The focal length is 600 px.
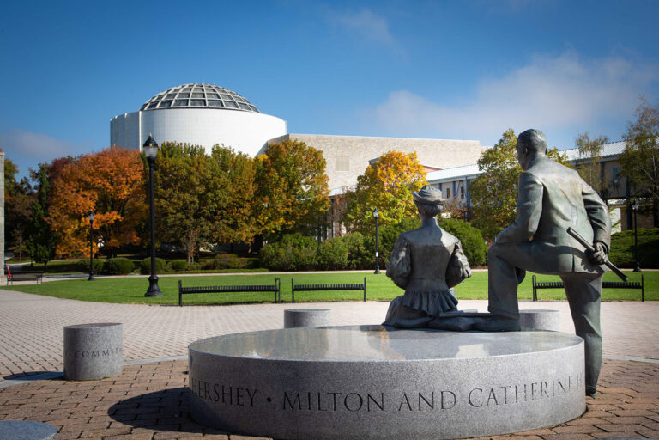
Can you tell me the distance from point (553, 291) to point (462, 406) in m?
19.0

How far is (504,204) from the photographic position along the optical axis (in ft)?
128

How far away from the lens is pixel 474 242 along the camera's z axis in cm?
3794

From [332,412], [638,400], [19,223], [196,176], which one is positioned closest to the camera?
[332,412]

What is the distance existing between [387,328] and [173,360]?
381cm

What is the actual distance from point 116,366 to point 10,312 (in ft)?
37.0

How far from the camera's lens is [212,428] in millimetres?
5332

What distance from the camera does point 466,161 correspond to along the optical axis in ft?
258

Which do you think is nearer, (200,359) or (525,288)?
(200,359)

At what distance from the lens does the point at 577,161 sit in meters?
48.7

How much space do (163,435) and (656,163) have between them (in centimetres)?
4628

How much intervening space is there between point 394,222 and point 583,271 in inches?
1352

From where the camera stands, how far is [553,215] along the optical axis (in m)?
5.91

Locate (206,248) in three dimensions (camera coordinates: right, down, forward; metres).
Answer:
(-12.60, 2.94, 61.62)

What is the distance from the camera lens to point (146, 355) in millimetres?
9719

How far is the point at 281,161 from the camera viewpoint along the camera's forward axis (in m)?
50.6

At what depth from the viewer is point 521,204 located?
5.88 metres

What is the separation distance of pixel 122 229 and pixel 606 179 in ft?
133

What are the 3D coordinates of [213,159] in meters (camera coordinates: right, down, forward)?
(-9.98, -5.19, 51.69)

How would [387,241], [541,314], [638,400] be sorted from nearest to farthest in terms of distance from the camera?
[638,400] < [541,314] < [387,241]

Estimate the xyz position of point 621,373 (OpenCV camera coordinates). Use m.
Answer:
(3.62, 1.90, 7.47)

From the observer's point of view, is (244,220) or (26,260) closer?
(244,220)

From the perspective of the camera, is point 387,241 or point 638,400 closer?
point 638,400
